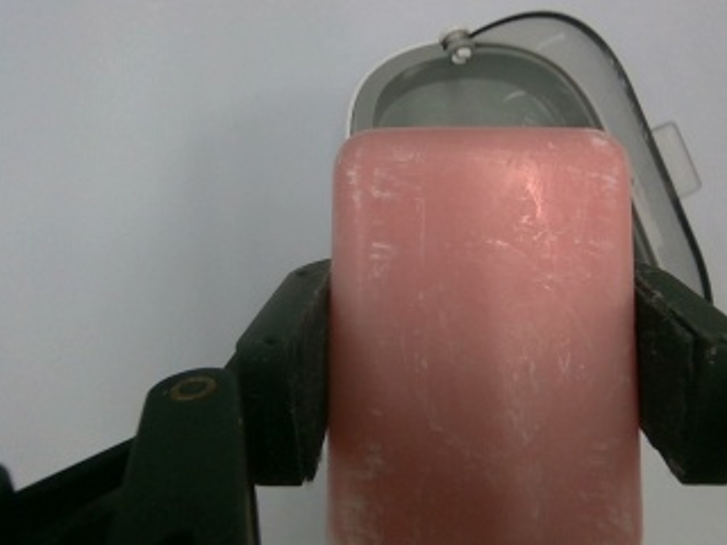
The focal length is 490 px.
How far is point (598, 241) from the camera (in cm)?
8.3
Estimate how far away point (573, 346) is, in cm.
8.2
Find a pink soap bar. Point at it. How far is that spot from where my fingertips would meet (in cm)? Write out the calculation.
Where the fingertips would meet: at (474, 310), depth ≈ 11.2 cm
Pink soap bar: at (485, 453), depth ≈ 8.0 cm
Forward = object depth - fingertip depth = 8.0 - 11.2 = -3.2 cm
Right of the fingertips ≈ -0.1 cm
Down from the fingertips ≈ 2.1 cm
Distance = √(forward² + right² + down²) = √((-3.2)² + (-0.1)² + 2.1²) = 3.8 cm
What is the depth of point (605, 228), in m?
0.084
